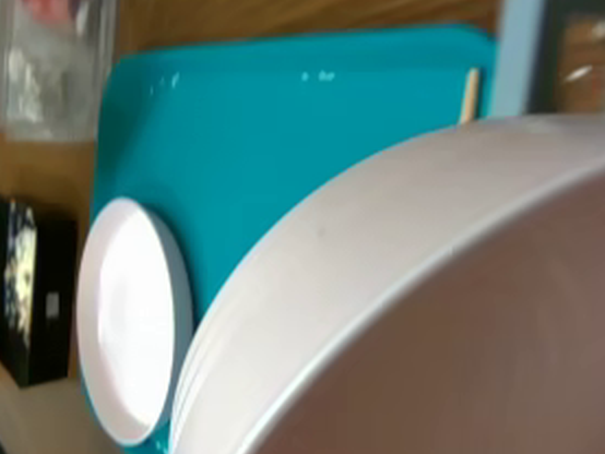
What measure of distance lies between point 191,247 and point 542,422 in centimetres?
35.5

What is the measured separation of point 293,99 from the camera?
1.311ft

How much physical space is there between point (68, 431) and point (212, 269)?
0.325 metres

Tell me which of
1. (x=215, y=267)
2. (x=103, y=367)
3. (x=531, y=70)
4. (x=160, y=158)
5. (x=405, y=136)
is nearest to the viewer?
(x=531, y=70)

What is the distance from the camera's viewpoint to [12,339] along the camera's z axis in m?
0.718

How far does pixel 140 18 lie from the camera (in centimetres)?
57.7

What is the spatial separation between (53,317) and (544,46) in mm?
606

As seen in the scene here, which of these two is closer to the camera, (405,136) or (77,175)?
(405,136)

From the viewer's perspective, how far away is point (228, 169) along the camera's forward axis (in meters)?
0.449

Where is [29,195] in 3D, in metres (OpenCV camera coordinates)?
(-0.324, -0.039, 0.807)

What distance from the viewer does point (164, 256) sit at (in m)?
0.469

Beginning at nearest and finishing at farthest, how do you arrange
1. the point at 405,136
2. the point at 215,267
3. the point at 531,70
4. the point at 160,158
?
the point at 531,70 → the point at 405,136 → the point at 215,267 → the point at 160,158

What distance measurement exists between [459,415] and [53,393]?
648mm

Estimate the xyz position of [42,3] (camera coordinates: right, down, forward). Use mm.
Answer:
(-220, -191, 584)

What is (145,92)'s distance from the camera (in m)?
0.553

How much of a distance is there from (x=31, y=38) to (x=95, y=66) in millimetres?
63

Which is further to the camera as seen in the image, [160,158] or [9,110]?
[9,110]

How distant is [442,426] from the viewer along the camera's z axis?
0.148 meters

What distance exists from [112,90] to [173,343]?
235 millimetres

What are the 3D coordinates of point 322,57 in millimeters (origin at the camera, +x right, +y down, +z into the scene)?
(8, -86, 377)

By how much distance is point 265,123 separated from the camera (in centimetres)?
41.9

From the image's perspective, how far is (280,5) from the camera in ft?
1.377
